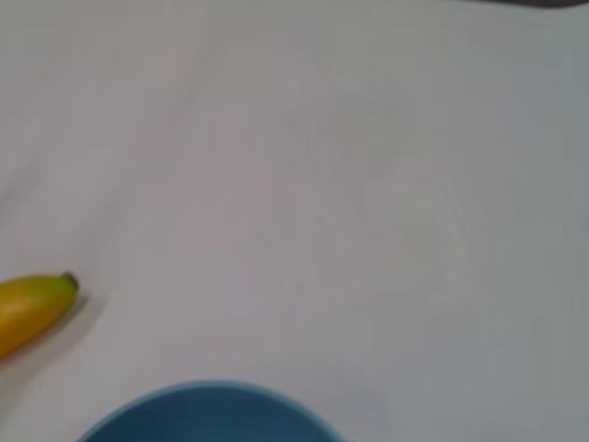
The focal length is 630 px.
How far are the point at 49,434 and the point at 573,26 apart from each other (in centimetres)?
41.3

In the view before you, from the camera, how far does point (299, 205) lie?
0.382m

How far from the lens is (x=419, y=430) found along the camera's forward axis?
30.3 cm

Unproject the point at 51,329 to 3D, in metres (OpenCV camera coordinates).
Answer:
(-0.141, 0.064, 0.372)

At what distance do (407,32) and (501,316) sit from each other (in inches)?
8.63

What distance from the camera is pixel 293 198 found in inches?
15.20

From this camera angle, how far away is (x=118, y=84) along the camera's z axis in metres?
0.479

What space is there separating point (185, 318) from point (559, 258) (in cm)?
21.0

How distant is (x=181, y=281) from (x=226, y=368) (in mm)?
62

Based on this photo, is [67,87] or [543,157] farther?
[67,87]

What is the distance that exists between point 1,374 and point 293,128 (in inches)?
8.98

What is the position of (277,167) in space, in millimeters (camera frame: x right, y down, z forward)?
(-11, -34, 402)

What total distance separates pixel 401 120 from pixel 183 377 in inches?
8.21

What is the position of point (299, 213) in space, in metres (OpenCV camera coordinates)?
(0.003, -0.005, 0.379)

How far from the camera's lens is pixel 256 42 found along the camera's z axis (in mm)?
473

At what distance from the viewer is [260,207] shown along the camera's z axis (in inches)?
15.21

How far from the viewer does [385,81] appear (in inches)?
16.84

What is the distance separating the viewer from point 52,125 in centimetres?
46.6

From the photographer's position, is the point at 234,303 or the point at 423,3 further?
the point at 423,3

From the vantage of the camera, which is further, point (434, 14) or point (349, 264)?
point (434, 14)

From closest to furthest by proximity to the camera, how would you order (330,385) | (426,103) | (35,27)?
(330,385), (426,103), (35,27)

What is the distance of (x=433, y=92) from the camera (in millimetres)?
417

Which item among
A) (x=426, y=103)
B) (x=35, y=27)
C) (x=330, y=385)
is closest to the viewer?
(x=330, y=385)
